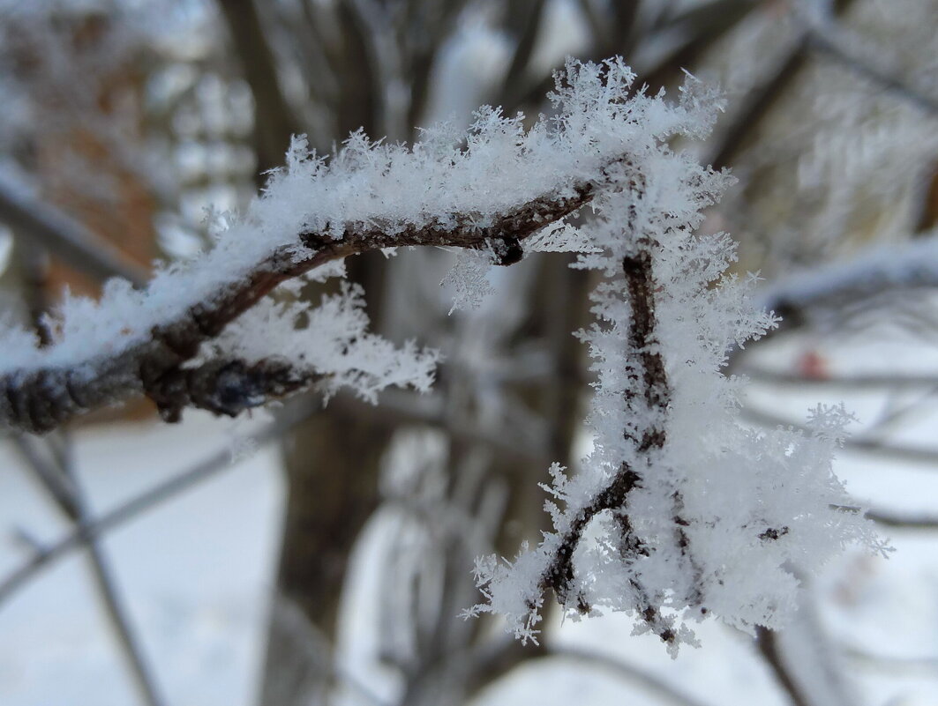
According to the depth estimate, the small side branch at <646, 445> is 11.1cm from the camera.
